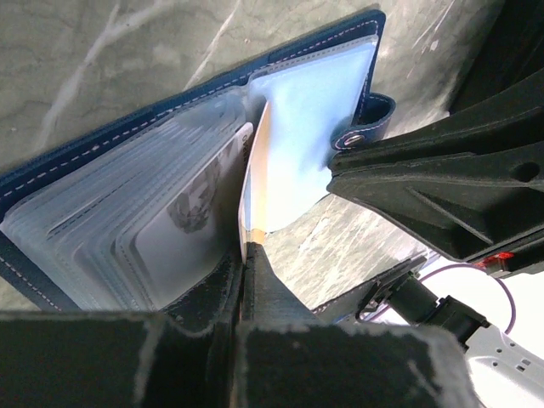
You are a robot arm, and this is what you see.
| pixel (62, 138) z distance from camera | 9.5 cm |
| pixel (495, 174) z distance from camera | 14.4 cm |
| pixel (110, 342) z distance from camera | 3.2 cm |
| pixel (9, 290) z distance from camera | 11.4 cm |
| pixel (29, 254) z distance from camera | 9.1 cm |
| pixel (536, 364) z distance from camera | 44.0 cm |
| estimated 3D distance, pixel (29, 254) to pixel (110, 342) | 7.6 cm |
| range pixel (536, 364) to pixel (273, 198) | 45.4 cm |
